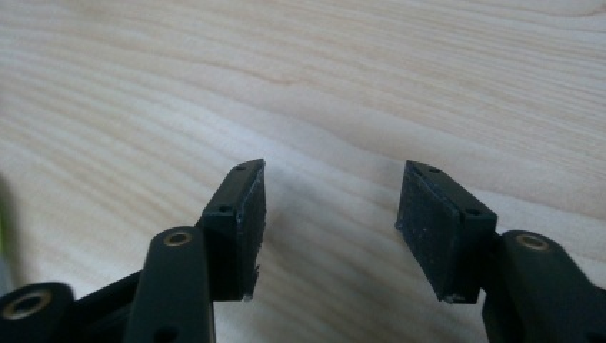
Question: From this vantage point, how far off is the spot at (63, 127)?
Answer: approx. 13.7 cm

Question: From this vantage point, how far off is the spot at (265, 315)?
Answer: approx. 10.0 cm

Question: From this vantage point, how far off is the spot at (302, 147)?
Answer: approx. 12.4 cm

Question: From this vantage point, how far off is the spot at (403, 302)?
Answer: approx. 9.9 cm

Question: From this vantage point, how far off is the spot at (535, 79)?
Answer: approx. 13.1 cm

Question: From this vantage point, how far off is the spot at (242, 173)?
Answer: approx. 8.6 cm

